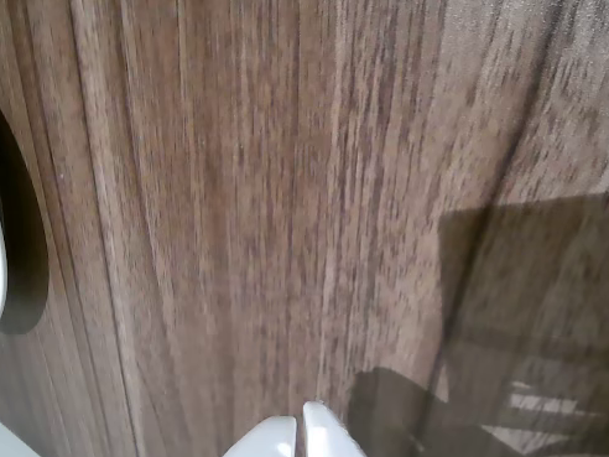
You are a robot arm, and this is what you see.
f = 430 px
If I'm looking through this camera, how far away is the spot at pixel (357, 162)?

11.7 centimetres.

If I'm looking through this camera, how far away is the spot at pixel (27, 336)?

26.1 centimetres.

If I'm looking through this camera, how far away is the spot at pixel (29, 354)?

27.0 centimetres.

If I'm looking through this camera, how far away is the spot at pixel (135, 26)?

14.0 centimetres.

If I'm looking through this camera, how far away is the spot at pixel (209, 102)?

13.5 centimetres.

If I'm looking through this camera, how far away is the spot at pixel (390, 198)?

11.6 centimetres.

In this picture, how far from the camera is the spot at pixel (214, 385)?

17.6 centimetres.

